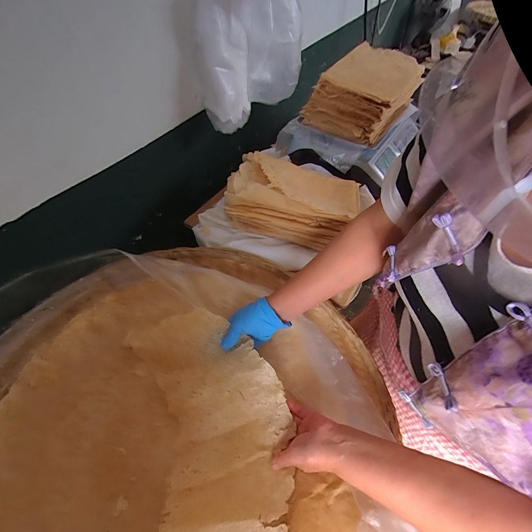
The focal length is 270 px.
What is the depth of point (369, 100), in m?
0.673
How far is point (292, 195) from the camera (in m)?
0.606
